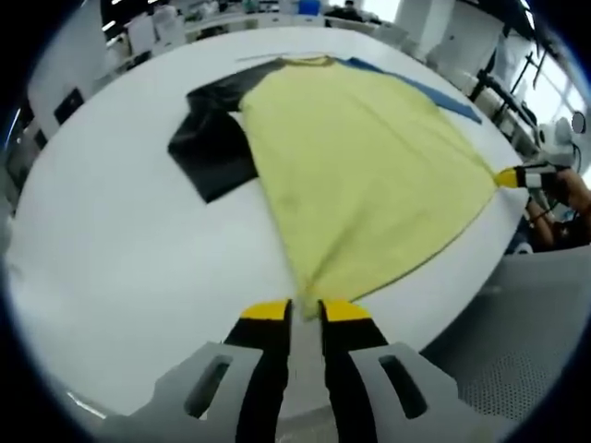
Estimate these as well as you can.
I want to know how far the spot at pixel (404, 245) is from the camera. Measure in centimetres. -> 14.6 cm
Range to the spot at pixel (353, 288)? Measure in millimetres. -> 129 mm
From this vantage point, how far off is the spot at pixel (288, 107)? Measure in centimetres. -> 21.9 cm
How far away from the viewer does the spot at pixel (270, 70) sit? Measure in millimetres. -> 277 mm
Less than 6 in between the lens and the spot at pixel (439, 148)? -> No
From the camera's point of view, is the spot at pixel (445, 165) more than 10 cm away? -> Yes
